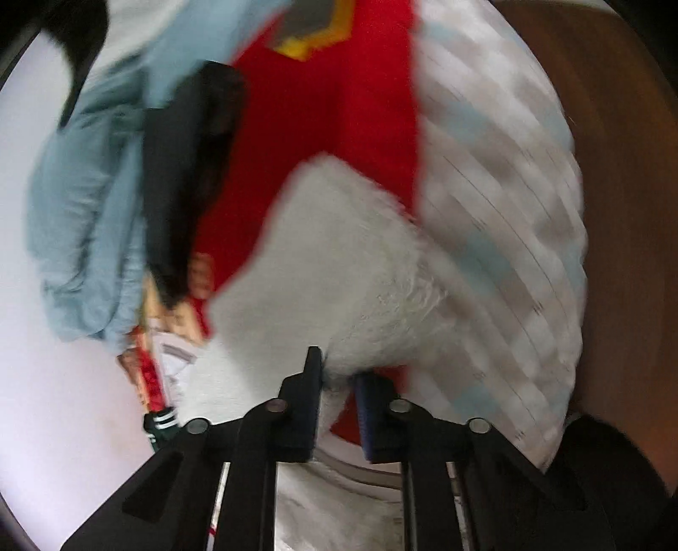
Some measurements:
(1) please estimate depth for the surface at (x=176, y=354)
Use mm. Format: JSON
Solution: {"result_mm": 402}
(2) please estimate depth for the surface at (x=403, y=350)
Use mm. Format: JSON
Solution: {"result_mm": 103}
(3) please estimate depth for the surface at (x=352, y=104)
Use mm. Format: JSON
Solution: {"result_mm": 138}
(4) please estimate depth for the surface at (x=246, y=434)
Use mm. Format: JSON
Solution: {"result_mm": 59}
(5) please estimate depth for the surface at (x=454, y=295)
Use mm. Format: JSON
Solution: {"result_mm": 124}
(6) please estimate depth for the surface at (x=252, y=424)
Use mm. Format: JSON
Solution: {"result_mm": 64}
